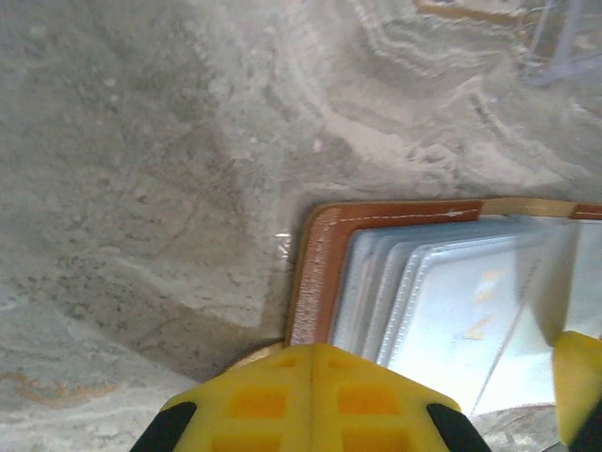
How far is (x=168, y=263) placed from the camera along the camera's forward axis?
7.8cm

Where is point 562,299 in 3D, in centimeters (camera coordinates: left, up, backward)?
(-9.9, -2.8, -14.0)

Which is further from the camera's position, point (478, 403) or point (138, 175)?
point (478, 403)

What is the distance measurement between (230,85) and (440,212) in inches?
2.60

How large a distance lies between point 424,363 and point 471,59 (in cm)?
8.8

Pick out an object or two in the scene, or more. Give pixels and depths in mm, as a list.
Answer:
- marble table (140, 141): 65 mm
- card holder (315, 274): 93 mm
- credit cards (441, 311): 108 mm

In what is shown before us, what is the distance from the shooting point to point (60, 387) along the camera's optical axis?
8.0 cm

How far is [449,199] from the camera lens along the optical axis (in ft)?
0.35

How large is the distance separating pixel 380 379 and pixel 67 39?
78 mm

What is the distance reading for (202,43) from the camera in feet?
0.21

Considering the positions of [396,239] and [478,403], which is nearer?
[396,239]

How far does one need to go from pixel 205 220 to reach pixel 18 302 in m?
0.04

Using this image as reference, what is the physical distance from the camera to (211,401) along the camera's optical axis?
6.4cm

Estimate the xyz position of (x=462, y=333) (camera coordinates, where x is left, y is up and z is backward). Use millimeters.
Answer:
(-50, -34, -118)

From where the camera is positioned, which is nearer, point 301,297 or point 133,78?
point 133,78

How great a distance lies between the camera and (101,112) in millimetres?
61

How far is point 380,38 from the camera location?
0.252 feet

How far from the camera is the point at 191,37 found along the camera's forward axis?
6.2cm
